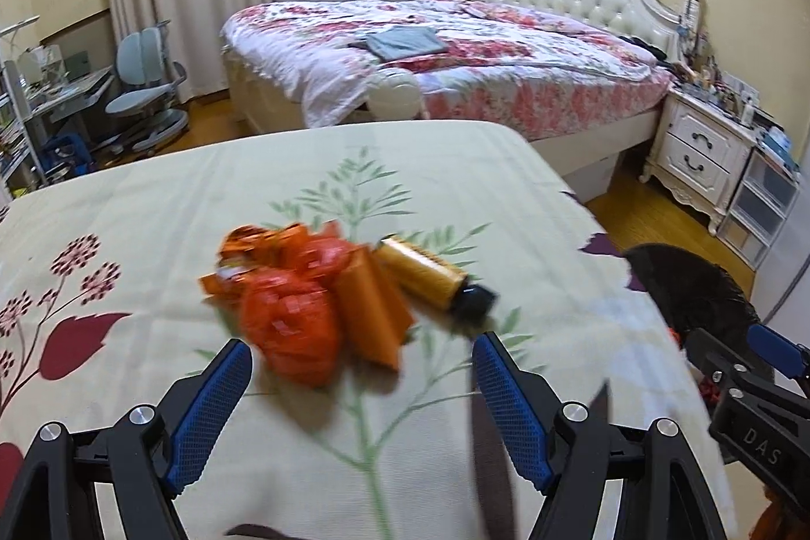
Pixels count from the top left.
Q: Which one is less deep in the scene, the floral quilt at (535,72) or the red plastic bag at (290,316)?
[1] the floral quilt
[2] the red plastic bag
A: [2] the red plastic bag
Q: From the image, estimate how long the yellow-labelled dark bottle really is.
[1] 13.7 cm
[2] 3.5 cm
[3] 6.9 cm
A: [3] 6.9 cm
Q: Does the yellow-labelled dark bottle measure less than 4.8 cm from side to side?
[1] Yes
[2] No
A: [1] Yes
